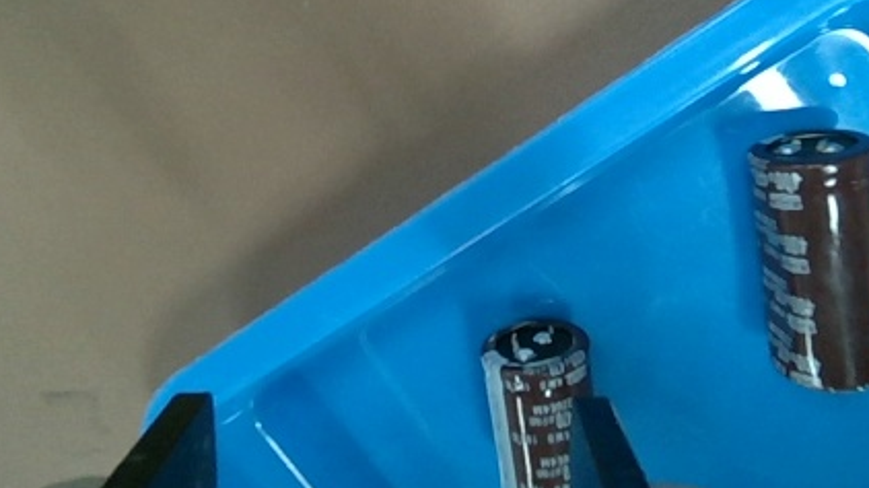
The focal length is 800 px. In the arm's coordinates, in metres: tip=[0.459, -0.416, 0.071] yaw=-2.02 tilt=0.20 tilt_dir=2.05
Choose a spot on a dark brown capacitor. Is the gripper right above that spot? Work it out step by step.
Dark brown capacitor: pixel (816, 176)
Going straight down, the gripper lands at: (437, 298)
Error right in the picture ≈ 0.095 m
Error up in the picture ≈ 0.048 m
Picture right, in the arm's axes = (cos(yaw), sin(yaw)) = (cos(-2.02), sin(-2.02)) = (-0.434, -0.901)
Picture up, in the arm's axes = (-sin(yaw), cos(yaw)) = (0.901, -0.434)
Move = error right × picture right + error up × picture up = 0.095 × (-0.434, -0.901) + 0.048 × (0.901, -0.434) = (0.002, -0.106) m
Goal = tip + move = (0.459, -0.416) + (0.002, -0.106) = (0.461, -0.522) m
Distance to move = √(0.002² + (-0.106)²) = 0.106 m
Lined up (within 0.02 m)? 0.106 ≥ 0.02, so no
